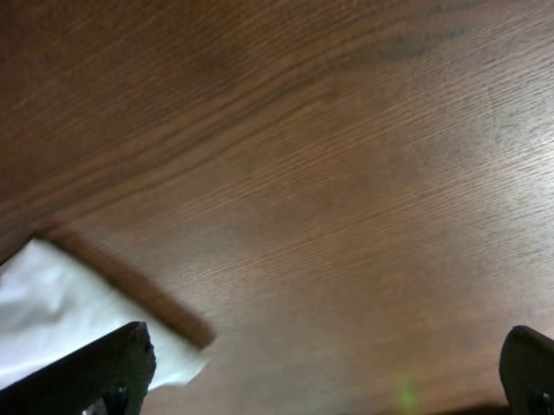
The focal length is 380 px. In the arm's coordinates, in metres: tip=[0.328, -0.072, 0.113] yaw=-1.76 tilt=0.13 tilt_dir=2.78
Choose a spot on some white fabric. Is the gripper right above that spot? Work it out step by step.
White fabric: pixel (44, 306)
Going straight down, the gripper lands at: (333, 148)
Error right in the picture ~ -0.213 m
Error up in the picture ~ -0.128 m
Picture right, in the arm's axes = (cos(yaw), sin(yaw)) = (cos(-1.76), sin(-1.76)) = (-0.188, -0.982)
Picture up, in the arm's axes = (-sin(yaw), cos(yaw)) = (0.982, -0.188)
Move = error right * picture right + error up * picture up = -0.213 * (-0.188, -0.982) + (-0.128) * (0.982, -0.188) = (-0.086, 0.233) m
Target = tip + move = (0.328, -0.072) + (-0.086, 0.233) = (0.242, 0.161) m
Distance to move = sqrt((-0.086)**2 + 0.233**2) = 0.248 m
Lined up (within 0.02 m)? 0.248 >= 0.02, so no
